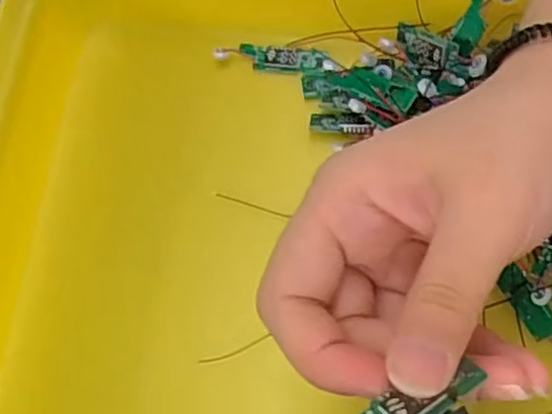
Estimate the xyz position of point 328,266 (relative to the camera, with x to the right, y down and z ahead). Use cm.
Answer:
(1.4, 1.5, 17.6)

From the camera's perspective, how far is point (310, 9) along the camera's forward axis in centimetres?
31.9

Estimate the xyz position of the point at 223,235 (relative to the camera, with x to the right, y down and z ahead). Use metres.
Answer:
(-0.022, 0.013, 0.309)

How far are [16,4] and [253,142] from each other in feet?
0.38

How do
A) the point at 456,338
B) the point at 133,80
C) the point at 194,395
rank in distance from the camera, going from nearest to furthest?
the point at 456,338 < the point at 194,395 < the point at 133,80

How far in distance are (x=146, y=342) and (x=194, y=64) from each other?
0.423 ft

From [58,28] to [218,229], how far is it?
112 millimetres

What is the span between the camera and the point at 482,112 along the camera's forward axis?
17.9 centimetres

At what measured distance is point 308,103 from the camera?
318 millimetres

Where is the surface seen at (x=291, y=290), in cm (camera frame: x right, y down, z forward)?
(0.4, 2.1, 17.4)

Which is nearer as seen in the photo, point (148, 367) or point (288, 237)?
point (288, 237)

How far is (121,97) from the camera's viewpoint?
1.060 feet

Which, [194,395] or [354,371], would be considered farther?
[194,395]

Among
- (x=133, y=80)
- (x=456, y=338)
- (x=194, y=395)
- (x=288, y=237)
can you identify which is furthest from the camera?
(x=133, y=80)

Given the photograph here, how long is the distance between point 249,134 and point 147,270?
75mm

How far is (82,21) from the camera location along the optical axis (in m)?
0.33

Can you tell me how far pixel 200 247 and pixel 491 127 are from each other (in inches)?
6.60

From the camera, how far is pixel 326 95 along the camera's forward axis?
314 millimetres

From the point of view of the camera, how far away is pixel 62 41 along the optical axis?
326 mm

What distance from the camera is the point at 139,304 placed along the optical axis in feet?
1.02

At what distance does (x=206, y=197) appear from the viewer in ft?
1.01

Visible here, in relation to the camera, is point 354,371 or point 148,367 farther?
point 148,367

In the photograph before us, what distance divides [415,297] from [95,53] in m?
0.22
